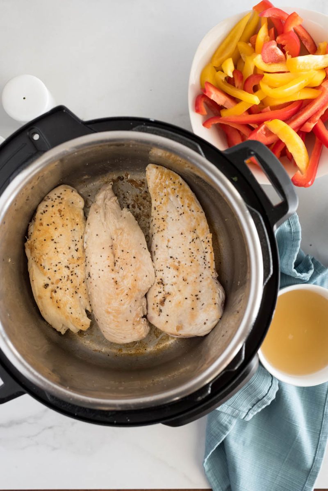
> Need depth of the chicken breast at column 181, row 259 from the camera. Answer in mm.
707 millimetres or so.
> Need depth of the pot handle at column 272, row 176 from the camera. Answer in mm.
609 millimetres or so.
> Need depth of the sliced bell pepper at column 264, row 115 from the camera. Answer in mm.
691 millimetres or so.
> From the image, estimate how long the pot handle at column 272, row 176 really is. Answer in mm.
Somewhere around 79 millimetres.
> In the real world, how wide is the chicken breast at column 181, row 259? Answer in mm.
Around 63 millimetres, I'd say.
> Let me know the length of the sliced bell pepper at column 264, row 115. Answer in mm.
close to 81 millimetres
